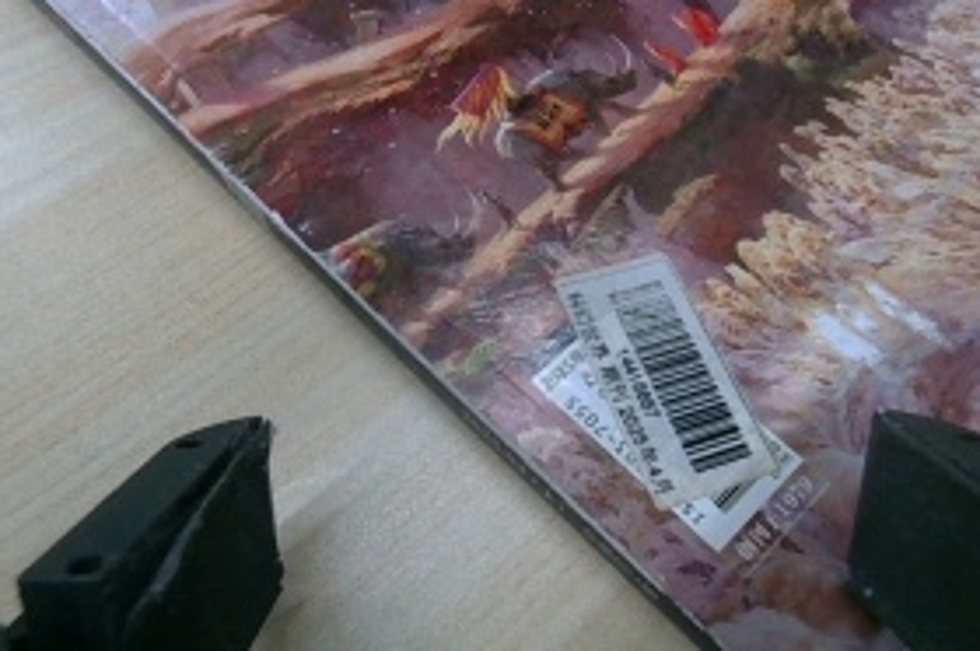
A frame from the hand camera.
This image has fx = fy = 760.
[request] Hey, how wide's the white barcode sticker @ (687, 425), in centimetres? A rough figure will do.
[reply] around 2 centimetres
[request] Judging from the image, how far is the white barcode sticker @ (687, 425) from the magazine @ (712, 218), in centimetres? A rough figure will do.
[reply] around 4 centimetres
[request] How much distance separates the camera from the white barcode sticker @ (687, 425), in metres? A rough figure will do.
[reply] around 0.11 metres
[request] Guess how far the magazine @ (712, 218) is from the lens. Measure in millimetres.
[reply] around 127 millimetres
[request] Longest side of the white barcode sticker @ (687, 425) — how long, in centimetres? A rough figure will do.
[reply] around 4 centimetres
